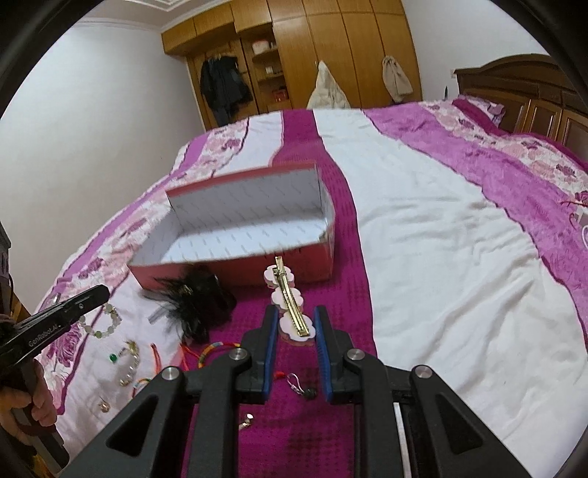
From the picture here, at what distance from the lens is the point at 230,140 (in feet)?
3.511

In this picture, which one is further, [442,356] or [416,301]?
[416,301]

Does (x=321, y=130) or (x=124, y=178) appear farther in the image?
(x=124, y=178)

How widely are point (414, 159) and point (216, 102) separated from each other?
9.921 feet

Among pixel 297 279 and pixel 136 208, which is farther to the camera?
pixel 136 208

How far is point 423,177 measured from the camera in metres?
0.393

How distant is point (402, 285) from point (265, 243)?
0.187 meters

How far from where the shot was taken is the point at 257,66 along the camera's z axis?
7.203ft

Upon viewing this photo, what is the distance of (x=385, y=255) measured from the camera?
24.2 centimetres

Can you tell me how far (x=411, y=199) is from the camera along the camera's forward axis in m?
0.324

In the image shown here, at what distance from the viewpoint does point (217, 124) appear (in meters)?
2.761

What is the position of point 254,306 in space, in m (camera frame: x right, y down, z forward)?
(-0.041, 0.052, 0.225)

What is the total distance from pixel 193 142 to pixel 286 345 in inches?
55.67

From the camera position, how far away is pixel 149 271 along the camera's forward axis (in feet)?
0.808

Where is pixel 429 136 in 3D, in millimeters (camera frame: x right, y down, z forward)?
(574, -508, 738)

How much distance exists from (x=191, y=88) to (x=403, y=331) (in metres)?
3.696

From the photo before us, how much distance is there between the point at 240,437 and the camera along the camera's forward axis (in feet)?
0.409

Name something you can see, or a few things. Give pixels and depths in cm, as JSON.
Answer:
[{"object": "bedspread", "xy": [441, 257], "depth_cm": 21.7}]
